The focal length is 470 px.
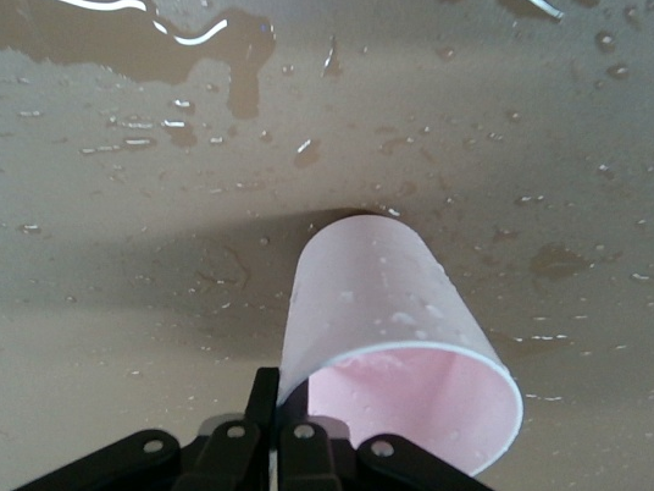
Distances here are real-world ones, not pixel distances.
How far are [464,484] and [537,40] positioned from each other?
15.0cm

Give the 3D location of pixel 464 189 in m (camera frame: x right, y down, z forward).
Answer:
(0.057, -0.023, 0.200)

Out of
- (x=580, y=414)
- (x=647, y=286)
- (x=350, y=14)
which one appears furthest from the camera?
(x=580, y=414)

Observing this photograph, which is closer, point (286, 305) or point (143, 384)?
point (286, 305)

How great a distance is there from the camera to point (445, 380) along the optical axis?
0.552 feet

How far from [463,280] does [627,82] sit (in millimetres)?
102

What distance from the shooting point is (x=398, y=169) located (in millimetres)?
194

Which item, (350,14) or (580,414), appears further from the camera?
(580,414)

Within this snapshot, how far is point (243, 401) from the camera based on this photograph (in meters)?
0.26

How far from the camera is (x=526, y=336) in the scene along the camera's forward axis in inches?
9.49

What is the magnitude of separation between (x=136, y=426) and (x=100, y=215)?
0.441 feet

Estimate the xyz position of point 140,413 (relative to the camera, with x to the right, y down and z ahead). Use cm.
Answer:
(-10.4, 9.3, 26.1)

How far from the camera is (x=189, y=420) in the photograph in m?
0.27

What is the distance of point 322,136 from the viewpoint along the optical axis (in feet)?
0.61

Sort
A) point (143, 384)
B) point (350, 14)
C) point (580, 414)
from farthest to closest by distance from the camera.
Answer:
point (580, 414)
point (143, 384)
point (350, 14)

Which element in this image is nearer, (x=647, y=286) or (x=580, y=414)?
(x=647, y=286)

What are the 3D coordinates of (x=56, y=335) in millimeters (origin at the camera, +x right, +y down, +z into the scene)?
(-135, 45, 231)

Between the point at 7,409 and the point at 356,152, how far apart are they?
23.8 centimetres

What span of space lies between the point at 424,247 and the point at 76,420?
21.7 centimetres

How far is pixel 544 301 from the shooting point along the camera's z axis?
23.0 cm

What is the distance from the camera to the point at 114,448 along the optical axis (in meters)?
0.11

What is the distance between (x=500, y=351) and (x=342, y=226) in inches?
4.53

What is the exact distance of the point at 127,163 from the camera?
18.8cm
